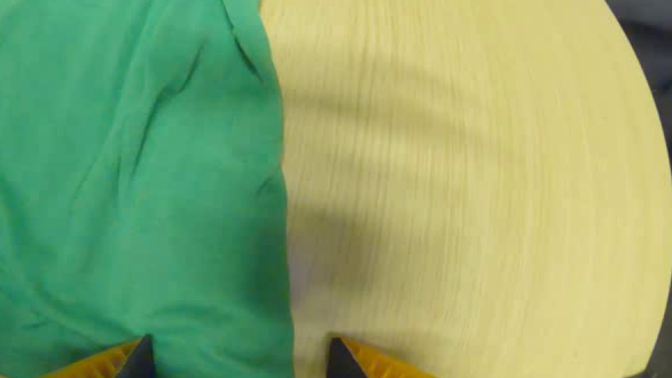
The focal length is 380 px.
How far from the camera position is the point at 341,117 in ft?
0.555

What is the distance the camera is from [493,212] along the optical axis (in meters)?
0.175

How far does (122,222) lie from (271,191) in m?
0.064

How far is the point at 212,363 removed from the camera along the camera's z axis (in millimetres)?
123

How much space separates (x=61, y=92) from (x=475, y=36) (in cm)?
24.6

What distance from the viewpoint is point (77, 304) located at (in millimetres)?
116

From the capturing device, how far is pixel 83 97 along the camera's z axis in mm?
138

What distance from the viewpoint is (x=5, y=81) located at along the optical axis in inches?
5.01

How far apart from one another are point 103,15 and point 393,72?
0.541 feet

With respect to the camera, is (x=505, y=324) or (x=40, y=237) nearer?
(x=40, y=237)

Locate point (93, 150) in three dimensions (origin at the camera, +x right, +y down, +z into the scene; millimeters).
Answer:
(-104, -20, 133)

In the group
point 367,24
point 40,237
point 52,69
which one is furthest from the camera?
point 367,24

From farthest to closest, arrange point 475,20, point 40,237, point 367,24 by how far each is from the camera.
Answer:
1. point 475,20
2. point 367,24
3. point 40,237

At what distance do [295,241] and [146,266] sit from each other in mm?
62

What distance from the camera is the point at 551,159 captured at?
19.6 centimetres

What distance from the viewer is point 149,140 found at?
5.53 inches

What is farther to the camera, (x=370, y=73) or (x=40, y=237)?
(x=370, y=73)

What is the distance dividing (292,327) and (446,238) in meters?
0.082

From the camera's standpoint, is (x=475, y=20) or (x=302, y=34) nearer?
(x=302, y=34)

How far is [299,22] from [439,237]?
0.144 m

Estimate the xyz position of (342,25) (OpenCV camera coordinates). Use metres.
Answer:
(0.008, -0.102, 0.186)

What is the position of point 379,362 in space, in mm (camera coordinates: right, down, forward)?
(20, 73, 124)

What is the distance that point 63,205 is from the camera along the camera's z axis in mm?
123
